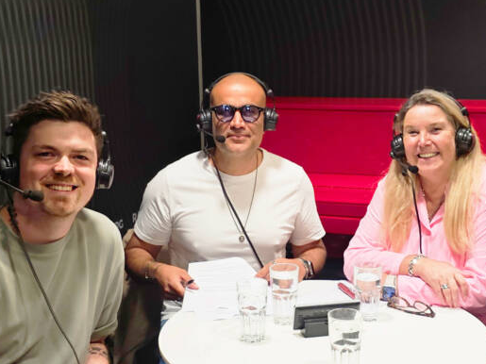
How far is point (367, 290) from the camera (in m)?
1.478
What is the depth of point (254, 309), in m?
1.367
